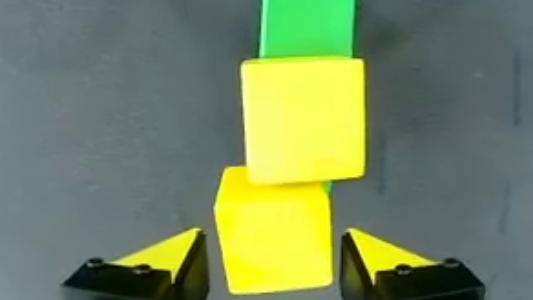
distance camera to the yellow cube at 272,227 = 9.6 centimeters
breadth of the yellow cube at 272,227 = 3.0 centimeters
